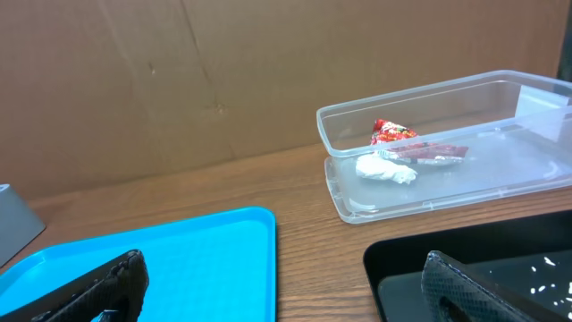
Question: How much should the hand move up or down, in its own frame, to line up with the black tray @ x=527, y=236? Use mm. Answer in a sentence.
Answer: In the end effector's frame, the vertical correction needed to align with the black tray @ x=527, y=236 is 109 millimeters down.

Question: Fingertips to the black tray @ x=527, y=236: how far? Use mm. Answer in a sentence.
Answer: Right now, the black tray @ x=527, y=236 is 297 millimeters from the gripper tips.

